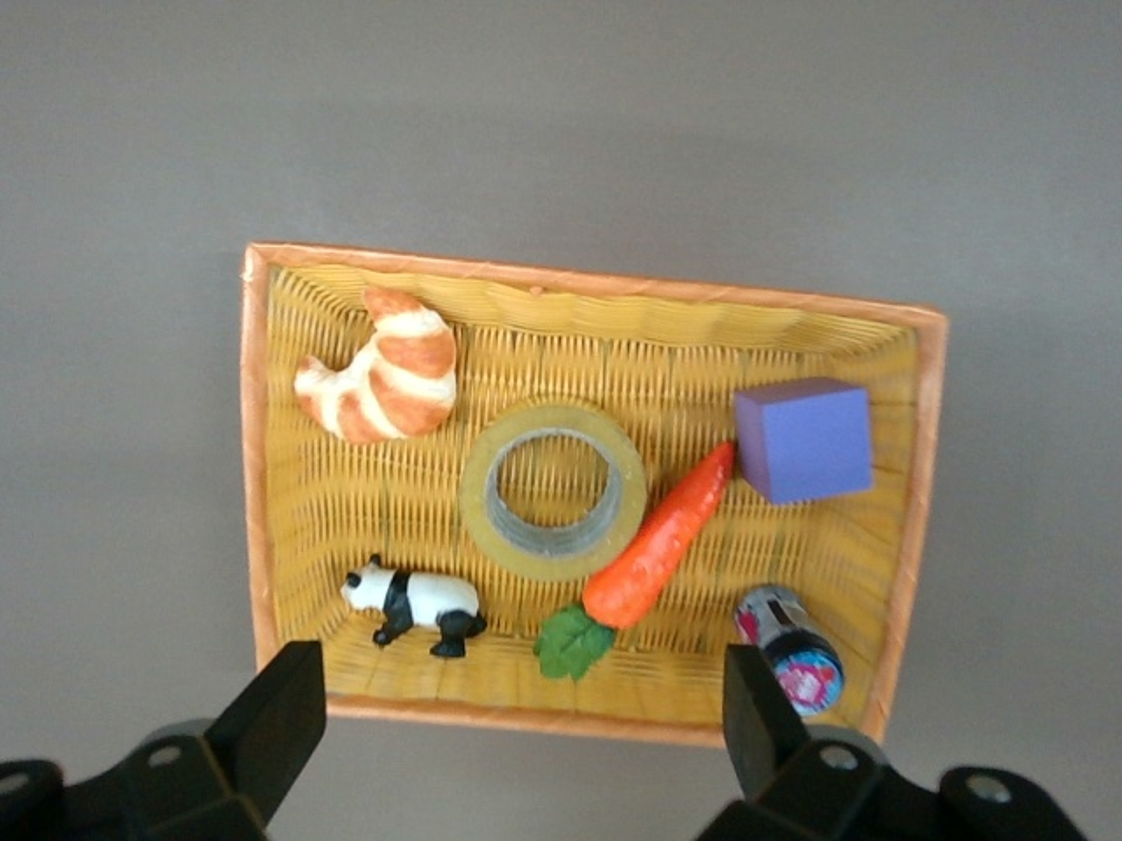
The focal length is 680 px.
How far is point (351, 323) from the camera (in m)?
0.431
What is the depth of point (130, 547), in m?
0.464
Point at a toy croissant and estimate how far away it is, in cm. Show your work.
Location: (395, 393)
Opposite edges: (334, 433), (439, 318)
Size in the image = sqrt((439 - 334)**2 + (433 - 318)**2) = 156 px
Actual size ~ 9.4 cm
Distance = focal length * actual size / size in the image = 680 * 9.4 / 156 = 41.0 cm
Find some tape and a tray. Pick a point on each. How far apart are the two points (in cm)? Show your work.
Tape: at (544, 552), depth ~ 41.9 cm
Tray: at (660, 351), depth ~ 44.2 cm
Gap across the image ~ 14.7 cm
Depth gap = 44.2 - 41.9 = 2.3 cm
Total distance = sqrt(gap across the image**2 + depth gap**2) = sqrt(14.7**2 + 2.3**2) = 14.9 cm
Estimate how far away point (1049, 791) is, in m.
0.507
